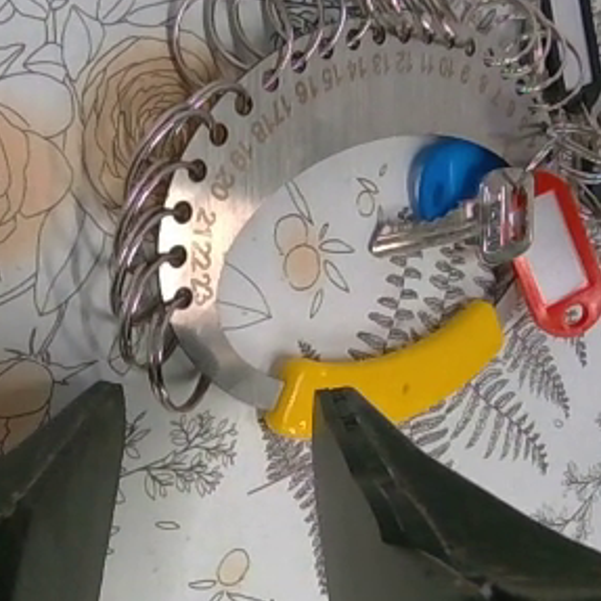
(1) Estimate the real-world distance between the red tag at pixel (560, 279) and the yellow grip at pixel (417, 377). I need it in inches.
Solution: 2.2 in
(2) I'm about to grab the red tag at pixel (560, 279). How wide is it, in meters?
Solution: 0.022 m
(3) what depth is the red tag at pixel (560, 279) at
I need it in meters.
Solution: 0.221 m
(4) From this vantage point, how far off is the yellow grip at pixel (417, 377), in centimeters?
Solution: 19.9 cm
